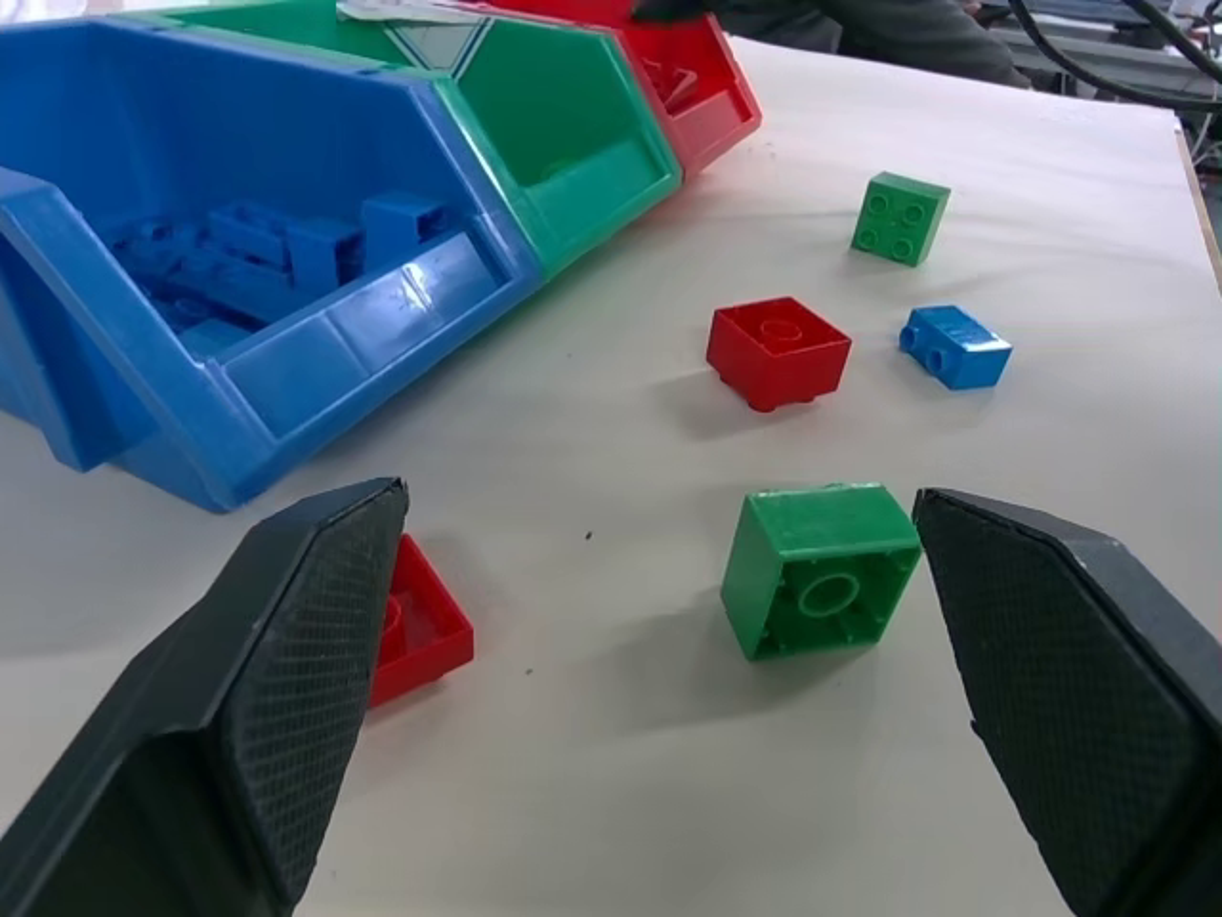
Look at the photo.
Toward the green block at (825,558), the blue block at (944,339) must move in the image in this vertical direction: down.
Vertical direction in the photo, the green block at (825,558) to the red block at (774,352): up.
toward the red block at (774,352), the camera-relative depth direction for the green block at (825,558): farther
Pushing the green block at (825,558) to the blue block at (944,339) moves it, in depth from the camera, farther
